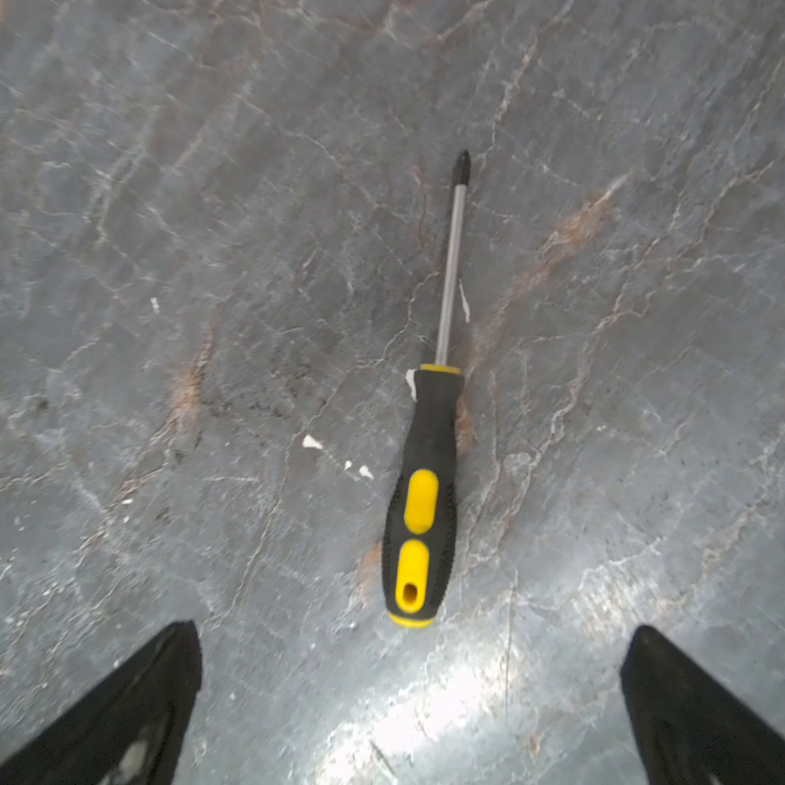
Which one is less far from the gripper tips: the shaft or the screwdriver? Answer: the screwdriver
